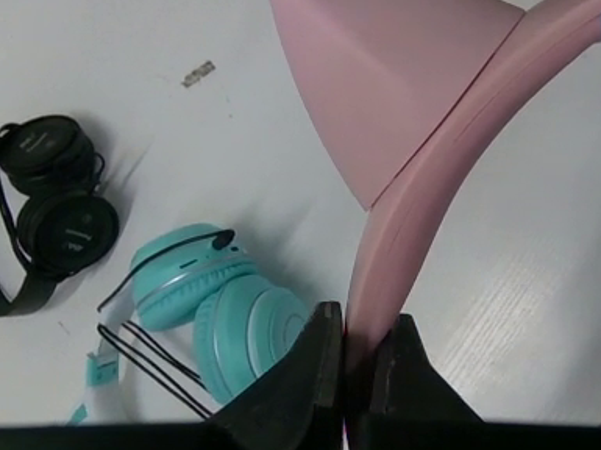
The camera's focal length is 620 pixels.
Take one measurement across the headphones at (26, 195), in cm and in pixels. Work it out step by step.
True size ≈ 14.1 cm
Endpoints: (9, 126), (51, 294)
Apparent size = √((51 − 9)² + (294 − 126)²) = 173 px
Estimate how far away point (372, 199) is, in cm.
12.3
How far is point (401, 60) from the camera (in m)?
0.112
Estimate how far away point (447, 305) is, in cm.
40.3
